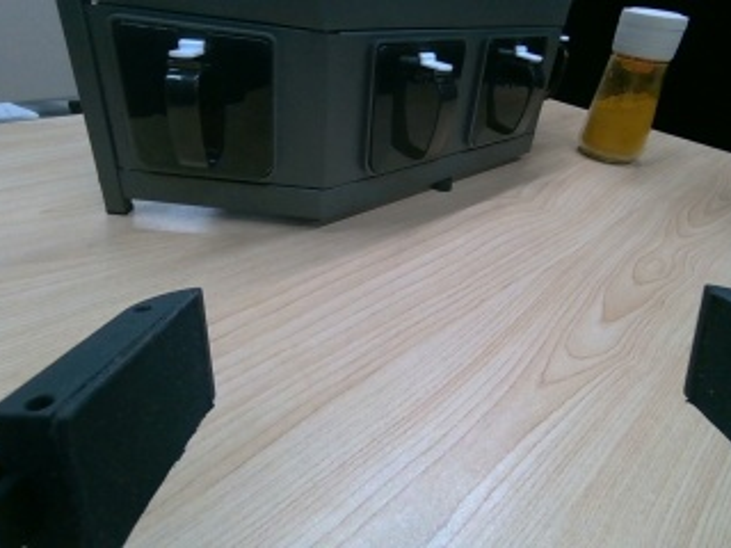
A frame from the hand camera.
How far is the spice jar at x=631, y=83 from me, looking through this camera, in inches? 18.8 inches
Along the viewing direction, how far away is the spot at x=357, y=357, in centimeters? 23.7 centimeters
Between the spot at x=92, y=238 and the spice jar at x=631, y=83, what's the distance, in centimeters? 49.2 centimeters
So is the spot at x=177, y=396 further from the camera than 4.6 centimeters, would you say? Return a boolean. true
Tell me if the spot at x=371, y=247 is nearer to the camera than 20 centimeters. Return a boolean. false
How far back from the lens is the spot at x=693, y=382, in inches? 3.7 inches
